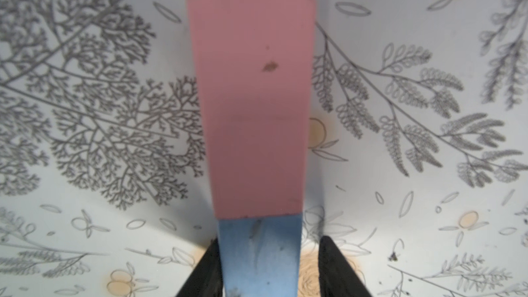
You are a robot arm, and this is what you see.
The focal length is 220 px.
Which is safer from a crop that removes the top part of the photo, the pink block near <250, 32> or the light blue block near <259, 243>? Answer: The light blue block.
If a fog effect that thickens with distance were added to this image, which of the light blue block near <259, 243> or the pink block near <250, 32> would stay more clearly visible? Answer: The pink block.
